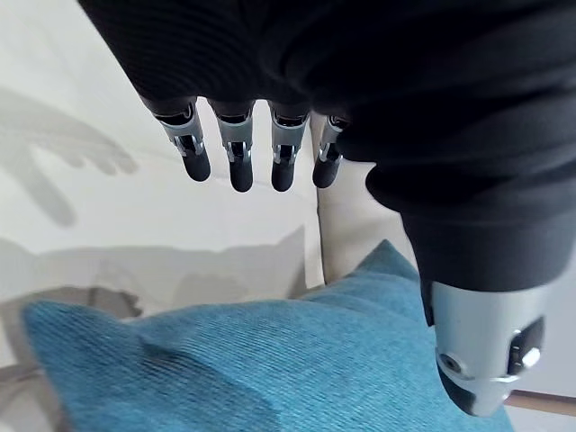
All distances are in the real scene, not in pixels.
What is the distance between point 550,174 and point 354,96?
4.4 cm

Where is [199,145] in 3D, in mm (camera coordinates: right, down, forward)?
(-53, -44, 150)

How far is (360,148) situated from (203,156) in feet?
0.386

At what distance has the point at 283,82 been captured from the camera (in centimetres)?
7.4

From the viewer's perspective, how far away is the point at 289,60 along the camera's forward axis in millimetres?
62

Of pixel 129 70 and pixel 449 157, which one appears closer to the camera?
pixel 449 157

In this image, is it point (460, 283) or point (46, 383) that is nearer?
point (460, 283)

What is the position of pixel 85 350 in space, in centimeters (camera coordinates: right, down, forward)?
(-7.7, 4.7, 10.1)

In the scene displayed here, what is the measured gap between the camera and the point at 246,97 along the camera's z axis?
89 millimetres

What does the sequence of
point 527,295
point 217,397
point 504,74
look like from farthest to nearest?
point 217,397 → point 527,295 → point 504,74

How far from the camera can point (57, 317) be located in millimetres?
102

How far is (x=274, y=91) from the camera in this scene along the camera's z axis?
84mm

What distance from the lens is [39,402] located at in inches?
5.42

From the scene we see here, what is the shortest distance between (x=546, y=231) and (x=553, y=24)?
0.042m

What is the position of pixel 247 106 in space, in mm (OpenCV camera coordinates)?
(-18, -44, 102)

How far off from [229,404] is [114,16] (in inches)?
5.09

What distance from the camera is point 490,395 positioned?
0.091m

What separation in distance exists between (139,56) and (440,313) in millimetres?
110

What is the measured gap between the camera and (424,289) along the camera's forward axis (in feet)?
0.285

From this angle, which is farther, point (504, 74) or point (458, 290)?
point (458, 290)

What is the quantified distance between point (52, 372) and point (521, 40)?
158 millimetres

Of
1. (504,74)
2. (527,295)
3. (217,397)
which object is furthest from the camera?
(217,397)

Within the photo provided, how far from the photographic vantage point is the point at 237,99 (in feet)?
0.293
